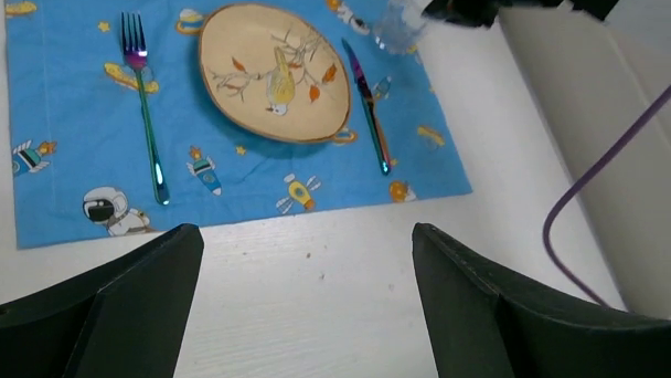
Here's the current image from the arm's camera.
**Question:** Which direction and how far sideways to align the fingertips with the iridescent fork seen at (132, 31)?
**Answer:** left 7.6 in

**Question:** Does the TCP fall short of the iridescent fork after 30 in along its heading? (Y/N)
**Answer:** N

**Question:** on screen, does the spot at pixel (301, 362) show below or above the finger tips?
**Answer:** below

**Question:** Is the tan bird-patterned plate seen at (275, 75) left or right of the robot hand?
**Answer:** left

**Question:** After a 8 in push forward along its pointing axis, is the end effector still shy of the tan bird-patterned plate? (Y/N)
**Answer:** Y

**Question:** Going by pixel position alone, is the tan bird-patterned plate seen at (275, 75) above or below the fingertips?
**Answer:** above

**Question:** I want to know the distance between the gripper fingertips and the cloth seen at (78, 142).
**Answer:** ~12.7 in

